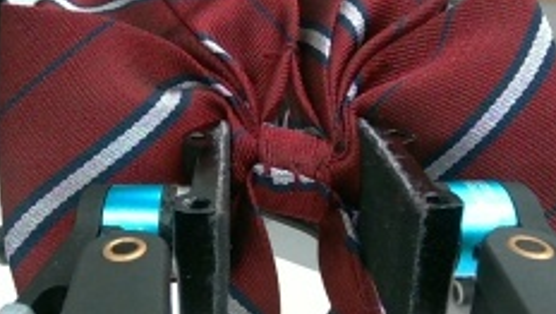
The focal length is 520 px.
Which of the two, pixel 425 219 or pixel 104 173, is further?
pixel 104 173

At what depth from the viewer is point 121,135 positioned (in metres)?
0.095

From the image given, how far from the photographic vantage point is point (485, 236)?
0.234 feet

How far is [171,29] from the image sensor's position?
103 mm

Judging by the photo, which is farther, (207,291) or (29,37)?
(29,37)

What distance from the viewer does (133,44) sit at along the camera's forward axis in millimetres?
96

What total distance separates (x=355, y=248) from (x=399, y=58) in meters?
0.036

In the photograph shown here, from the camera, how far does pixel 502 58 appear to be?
0.312ft

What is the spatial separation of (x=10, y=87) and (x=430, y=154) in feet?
0.260

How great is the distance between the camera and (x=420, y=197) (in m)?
0.072

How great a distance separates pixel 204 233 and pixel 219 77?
0.127 feet

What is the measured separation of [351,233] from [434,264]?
0.026 meters

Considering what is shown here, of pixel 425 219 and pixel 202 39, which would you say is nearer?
pixel 425 219

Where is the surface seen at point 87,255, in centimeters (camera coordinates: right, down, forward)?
(-2.4, 1.2, 6.4)

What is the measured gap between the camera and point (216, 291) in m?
0.074

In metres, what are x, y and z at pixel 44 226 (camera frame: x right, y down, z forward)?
(-0.045, 0.013, 0.097)

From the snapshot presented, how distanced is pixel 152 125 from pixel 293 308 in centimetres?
28.7

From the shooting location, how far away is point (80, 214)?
0.078m

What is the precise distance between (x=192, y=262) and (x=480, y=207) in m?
0.043

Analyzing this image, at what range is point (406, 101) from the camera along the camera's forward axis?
0.095m

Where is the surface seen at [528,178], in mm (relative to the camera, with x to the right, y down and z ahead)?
(44, 4, 95)
